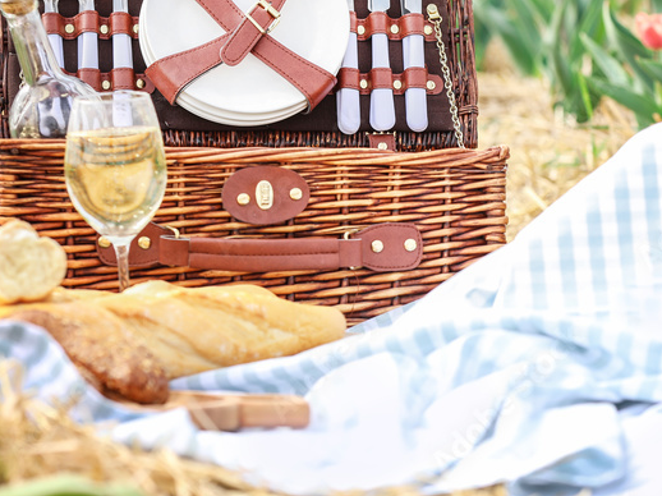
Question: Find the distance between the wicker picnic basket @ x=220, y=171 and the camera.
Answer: The wicker picnic basket @ x=220, y=171 sits about 1249 millimeters away.

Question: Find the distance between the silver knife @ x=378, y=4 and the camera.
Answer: The silver knife @ x=378, y=4 sits about 1353 millimeters away.

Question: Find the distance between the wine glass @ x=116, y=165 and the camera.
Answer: The wine glass @ x=116, y=165 sits about 1059 millimeters away.

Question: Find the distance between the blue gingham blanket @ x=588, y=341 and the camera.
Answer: The blue gingham blanket @ x=588, y=341 sits about 1075 millimeters away.

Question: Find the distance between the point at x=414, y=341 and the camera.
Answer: The point at x=414, y=341 sits about 1117 millimeters away.

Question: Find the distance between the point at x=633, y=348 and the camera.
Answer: The point at x=633, y=348 sits about 1073 millimeters away.

